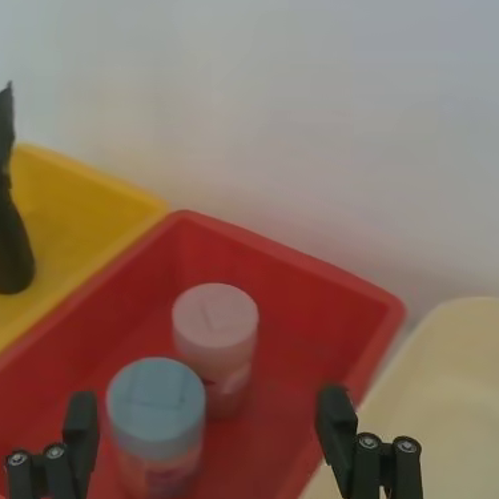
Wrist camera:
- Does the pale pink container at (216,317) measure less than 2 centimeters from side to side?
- no
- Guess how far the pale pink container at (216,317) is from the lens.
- It's 31.1 centimeters away.
